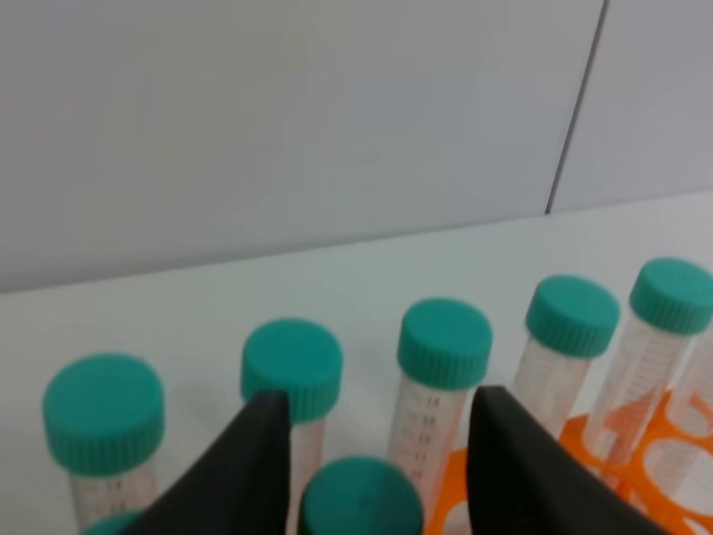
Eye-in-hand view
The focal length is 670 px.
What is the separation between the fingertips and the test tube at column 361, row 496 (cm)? 3.4 cm
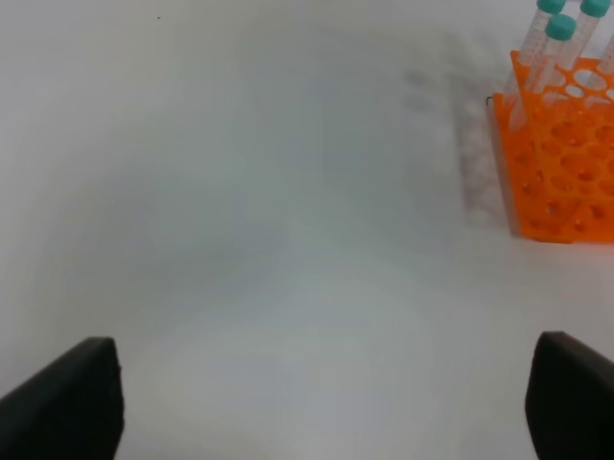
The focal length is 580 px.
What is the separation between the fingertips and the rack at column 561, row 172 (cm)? 36.0 cm
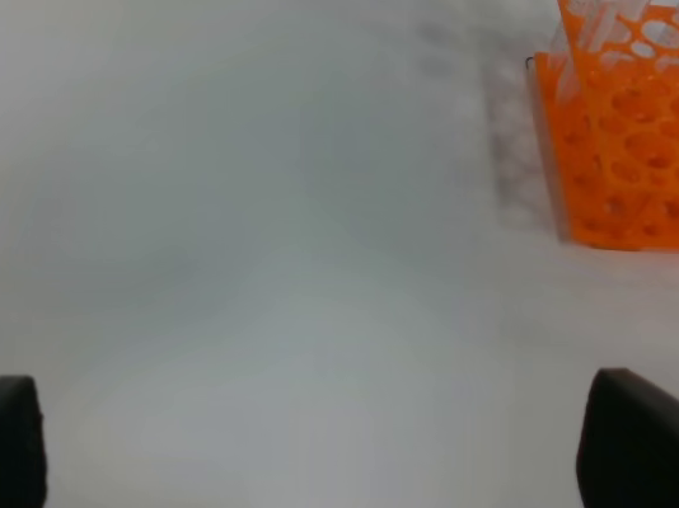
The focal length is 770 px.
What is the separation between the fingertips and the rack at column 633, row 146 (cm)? 37.4 cm
